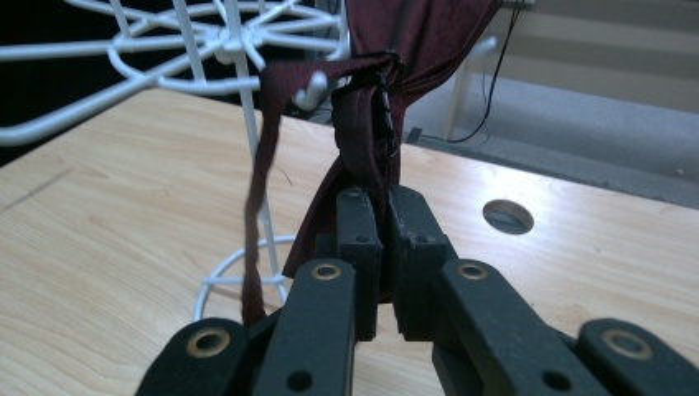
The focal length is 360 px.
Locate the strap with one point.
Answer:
[258, 188]

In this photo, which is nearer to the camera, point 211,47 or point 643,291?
point 211,47

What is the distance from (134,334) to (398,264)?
0.265m

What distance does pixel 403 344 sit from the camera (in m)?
0.263

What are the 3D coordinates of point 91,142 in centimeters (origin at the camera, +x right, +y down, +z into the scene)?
(-32.7, -7.0, 45.2)

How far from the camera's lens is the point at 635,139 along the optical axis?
1.652 meters

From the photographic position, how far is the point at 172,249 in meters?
0.325

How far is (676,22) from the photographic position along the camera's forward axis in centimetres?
107.7

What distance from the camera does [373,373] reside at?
0.248m

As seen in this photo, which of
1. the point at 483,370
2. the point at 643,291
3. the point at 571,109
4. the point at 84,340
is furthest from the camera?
the point at 571,109

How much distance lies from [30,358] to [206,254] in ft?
0.442

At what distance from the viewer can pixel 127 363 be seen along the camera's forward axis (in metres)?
0.249

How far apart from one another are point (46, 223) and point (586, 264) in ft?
1.671

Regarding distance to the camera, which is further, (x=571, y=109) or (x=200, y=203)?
(x=571, y=109)

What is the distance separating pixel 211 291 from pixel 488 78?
1.430 m

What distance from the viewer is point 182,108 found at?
517mm

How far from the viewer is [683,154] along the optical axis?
156.7 centimetres

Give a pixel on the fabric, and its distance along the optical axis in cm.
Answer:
(368, 124), 9.7 cm

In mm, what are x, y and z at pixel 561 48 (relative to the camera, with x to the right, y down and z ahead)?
(729, -511, 1221)
